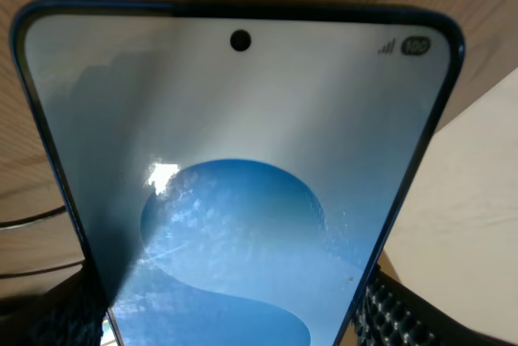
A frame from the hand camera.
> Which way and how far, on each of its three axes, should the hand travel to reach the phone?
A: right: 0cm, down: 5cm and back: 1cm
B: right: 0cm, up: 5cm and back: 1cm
B
